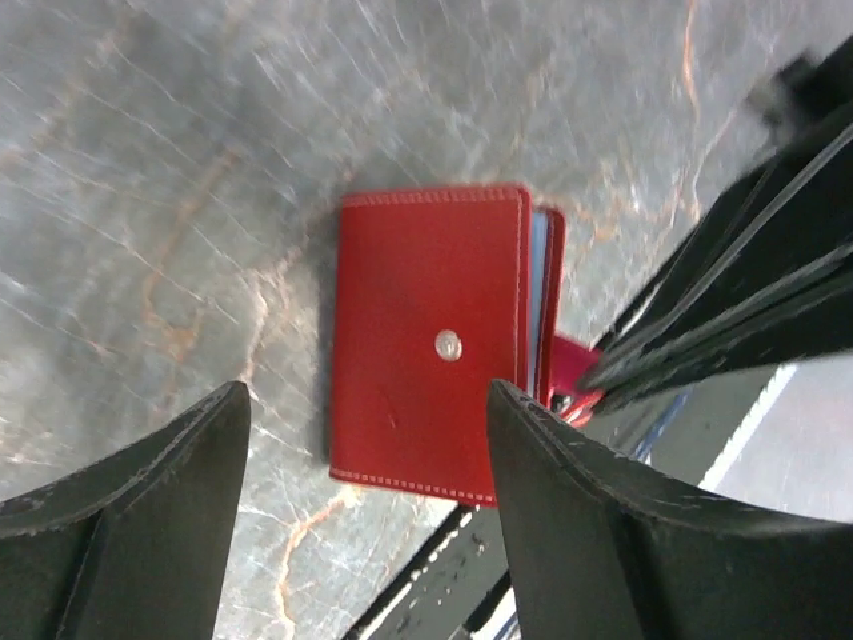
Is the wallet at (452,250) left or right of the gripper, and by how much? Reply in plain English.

The left-right offset of the wallet with respect to the end effector is 2.8 centimeters right.

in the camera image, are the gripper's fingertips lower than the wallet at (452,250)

Yes.

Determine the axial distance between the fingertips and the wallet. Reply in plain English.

The gripper's remaining advance to be level with the wallet is 5.7 centimeters.

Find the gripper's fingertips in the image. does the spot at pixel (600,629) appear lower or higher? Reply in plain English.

In the image, the spot at pixel (600,629) appears lower than the gripper's fingertips.

